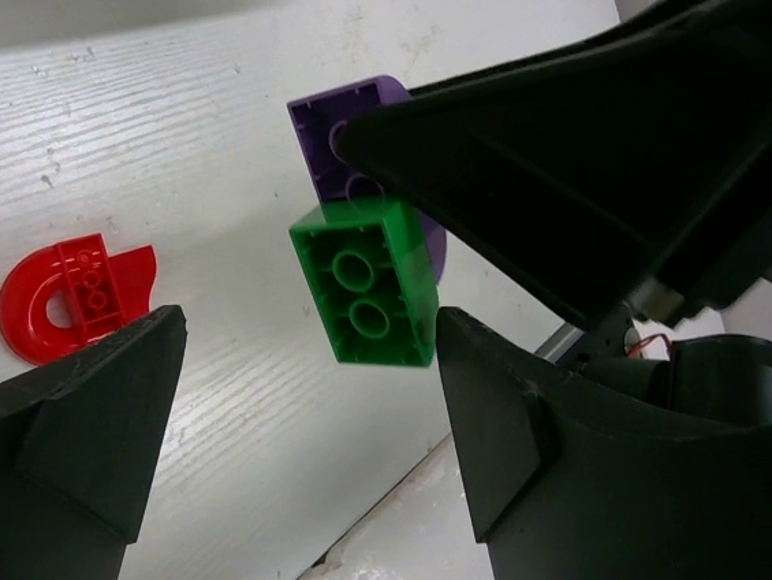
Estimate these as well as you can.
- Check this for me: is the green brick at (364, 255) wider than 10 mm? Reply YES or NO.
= YES
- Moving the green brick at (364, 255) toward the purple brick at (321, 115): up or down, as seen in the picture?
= up
